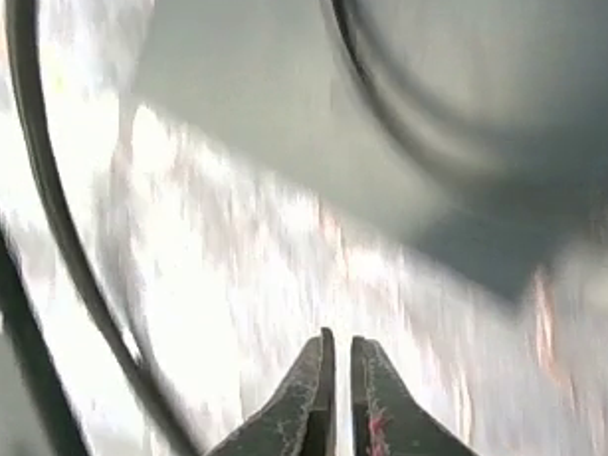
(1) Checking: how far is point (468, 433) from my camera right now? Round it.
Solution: 21 cm
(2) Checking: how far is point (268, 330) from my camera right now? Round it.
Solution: 23 cm
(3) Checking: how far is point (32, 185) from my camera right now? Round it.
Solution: 24 cm
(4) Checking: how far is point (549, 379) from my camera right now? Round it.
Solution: 19 cm
